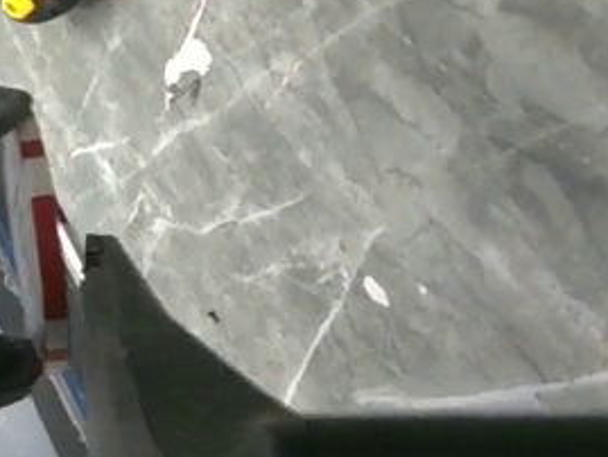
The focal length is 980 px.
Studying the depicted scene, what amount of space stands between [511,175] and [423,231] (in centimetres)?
2.8

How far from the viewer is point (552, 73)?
0.17 meters

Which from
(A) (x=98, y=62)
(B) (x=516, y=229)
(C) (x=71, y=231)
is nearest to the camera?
(B) (x=516, y=229)

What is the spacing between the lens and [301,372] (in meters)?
0.27

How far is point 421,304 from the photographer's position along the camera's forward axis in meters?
0.22

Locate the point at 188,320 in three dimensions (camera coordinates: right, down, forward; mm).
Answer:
(-37, 29, 311)

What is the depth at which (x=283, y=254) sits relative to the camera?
10.09 inches

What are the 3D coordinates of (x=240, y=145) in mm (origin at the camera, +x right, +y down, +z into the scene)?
(-17, -21, 257)

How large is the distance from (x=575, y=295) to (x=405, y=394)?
0.06m

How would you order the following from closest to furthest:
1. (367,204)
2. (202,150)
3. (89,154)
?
(367,204) → (202,150) → (89,154)

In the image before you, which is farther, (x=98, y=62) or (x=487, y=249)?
(x=98, y=62)

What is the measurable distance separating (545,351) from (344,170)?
0.06 m

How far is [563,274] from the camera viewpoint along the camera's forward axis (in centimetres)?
18.7

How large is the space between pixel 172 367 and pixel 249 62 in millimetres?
161

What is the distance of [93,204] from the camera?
1.142ft

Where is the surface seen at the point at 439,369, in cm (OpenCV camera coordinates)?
(2.6, 2.9, 22.1)

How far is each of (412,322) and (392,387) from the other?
2.1cm

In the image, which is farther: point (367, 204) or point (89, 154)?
point (89, 154)

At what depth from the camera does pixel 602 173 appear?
0.17m

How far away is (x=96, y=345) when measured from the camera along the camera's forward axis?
0.318ft

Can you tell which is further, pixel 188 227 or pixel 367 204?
pixel 188 227

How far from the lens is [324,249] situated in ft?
0.80

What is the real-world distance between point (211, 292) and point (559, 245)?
131 millimetres
